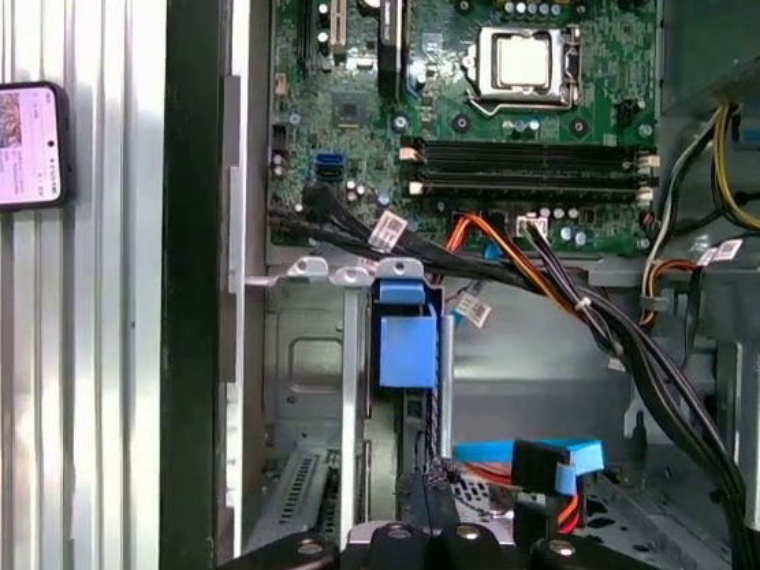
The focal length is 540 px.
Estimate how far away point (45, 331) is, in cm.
35.6
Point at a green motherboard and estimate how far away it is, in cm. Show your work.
Position in the image: (584, 2)
Opposite edges: (273, 93), (654, 102)
Apparent size = sqrt((654 - 273)**2 + (102 - 93)**2) = 381 px
Real size ~ 24.3 cm
Depth = focal length * real size / apparent size = 540 * 24.3 / 381 = 34.4 cm
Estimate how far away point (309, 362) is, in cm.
35.6
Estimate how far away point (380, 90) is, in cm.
30.5
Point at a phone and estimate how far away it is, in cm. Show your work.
Position in the image: (12, 163)
Opposite edges: (12, 84), (12, 209)
Apparent size = 209 - 84 = 125 px
Real size ~ 8.0 cm
Depth = focal length * real size / apparent size = 540 * 8.0 / 125 = 34.6 cm
